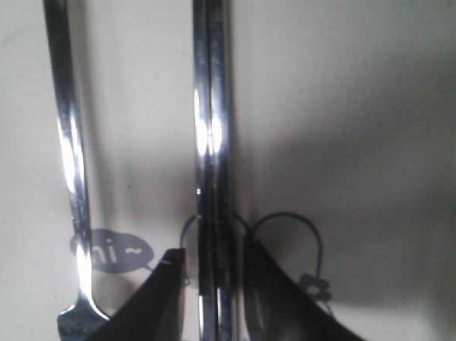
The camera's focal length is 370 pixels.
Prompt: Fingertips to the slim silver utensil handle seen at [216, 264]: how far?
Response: ~0.5 inches

